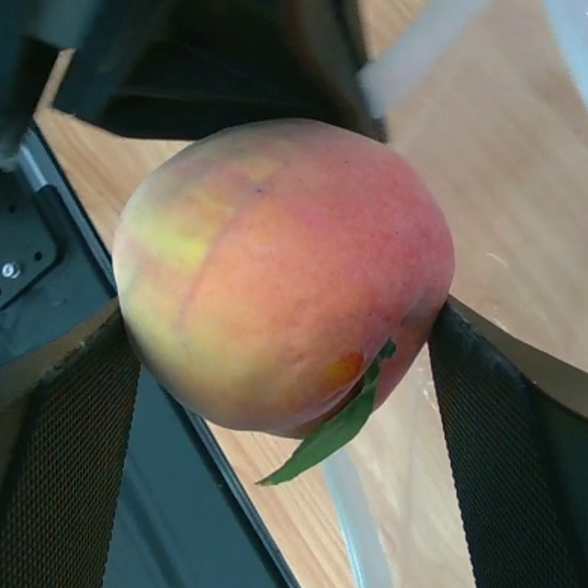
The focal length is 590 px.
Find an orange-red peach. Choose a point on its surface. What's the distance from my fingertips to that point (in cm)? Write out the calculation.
Where the fingertips would meet: at (288, 307), depth ≈ 14.9 cm
Orange-red peach: at (284, 248), depth ≈ 10.2 cm
Ahead = object depth - fingertip depth = 10.2 - 14.9 = -4.7 cm
Right of the fingertips ≈ 0.0 cm
Down from the fingertips ≈ -1.7 cm
Total distance = sqrt(ahead^2 + right^2 + down^2) = sqrt((-4.7)^2 + 0.0^2 + (-1.7)^2) = 5.0 cm
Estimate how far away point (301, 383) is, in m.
0.103
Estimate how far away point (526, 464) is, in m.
0.087
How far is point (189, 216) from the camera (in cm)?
10.7
